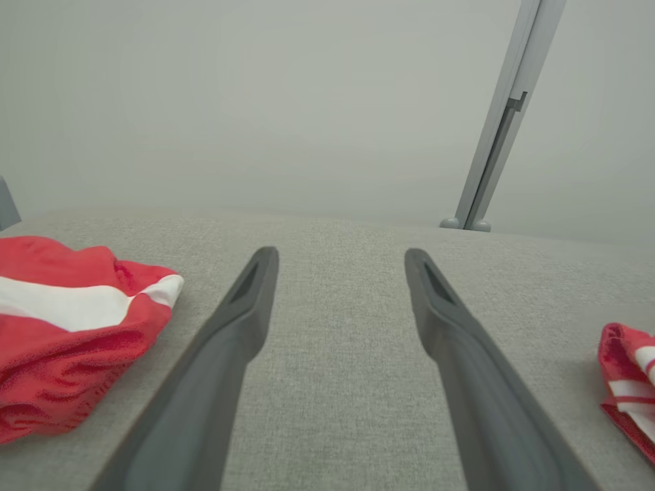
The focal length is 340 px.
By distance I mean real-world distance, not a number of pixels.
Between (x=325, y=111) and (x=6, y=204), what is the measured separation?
72.8 centimetres

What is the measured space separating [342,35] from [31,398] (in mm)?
573

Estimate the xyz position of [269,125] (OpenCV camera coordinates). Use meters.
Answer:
(-0.106, -0.220, 0.611)

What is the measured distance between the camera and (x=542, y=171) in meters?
0.621

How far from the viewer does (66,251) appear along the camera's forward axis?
9.55 inches

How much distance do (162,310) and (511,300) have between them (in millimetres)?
263

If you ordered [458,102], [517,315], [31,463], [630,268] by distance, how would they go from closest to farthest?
1. [31,463]
2. [517,315]
3. [630,268]
4. [458,102]

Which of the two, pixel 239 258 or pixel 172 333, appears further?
pixel 239 258

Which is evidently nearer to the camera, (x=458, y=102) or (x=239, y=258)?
(x=239, y=258)

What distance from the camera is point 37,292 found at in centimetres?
19.9

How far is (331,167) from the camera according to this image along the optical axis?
64.6cm

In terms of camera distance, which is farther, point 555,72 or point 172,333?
point 555,72

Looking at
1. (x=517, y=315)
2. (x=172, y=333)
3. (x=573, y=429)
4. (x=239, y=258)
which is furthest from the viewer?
(x=239, y=258)

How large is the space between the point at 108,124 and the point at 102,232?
15.80 inches

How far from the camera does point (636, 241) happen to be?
2.253 feet

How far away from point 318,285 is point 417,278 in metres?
0.192

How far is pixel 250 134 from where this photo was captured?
24.49 inches

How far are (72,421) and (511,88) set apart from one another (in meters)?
0.689

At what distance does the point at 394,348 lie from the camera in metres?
0.226

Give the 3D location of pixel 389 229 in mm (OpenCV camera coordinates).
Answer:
(72, -19, 383)

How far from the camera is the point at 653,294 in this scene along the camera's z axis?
0.298 meters

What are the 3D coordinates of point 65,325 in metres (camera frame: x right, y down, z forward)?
(-0.140, 0.043, 0.184)

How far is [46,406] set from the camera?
143mm
